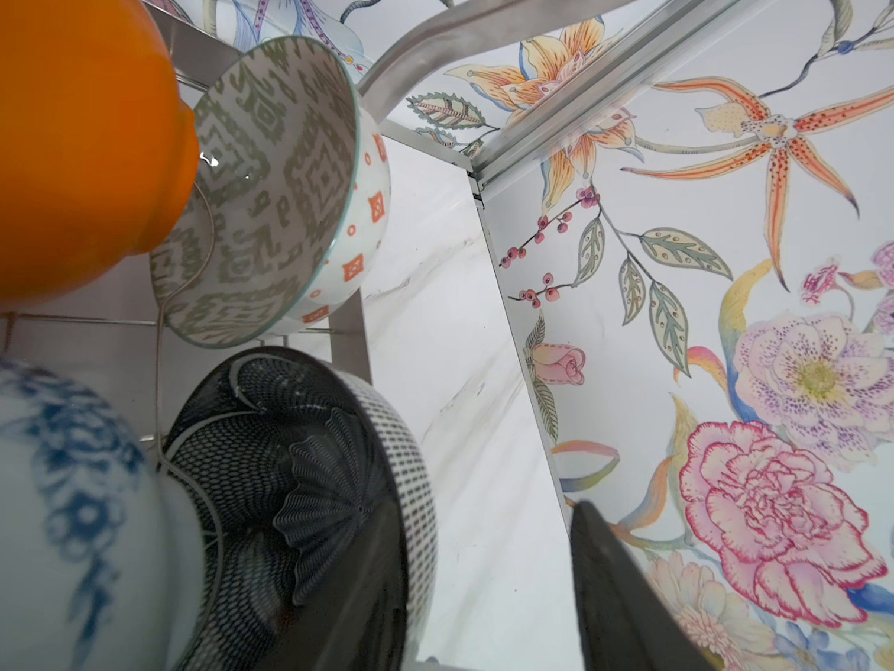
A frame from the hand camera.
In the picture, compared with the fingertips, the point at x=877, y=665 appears lower.
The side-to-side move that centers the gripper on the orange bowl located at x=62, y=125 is 9 centimeters left.
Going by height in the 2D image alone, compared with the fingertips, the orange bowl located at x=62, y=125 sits higher.
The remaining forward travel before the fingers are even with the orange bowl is 3 centimeters.
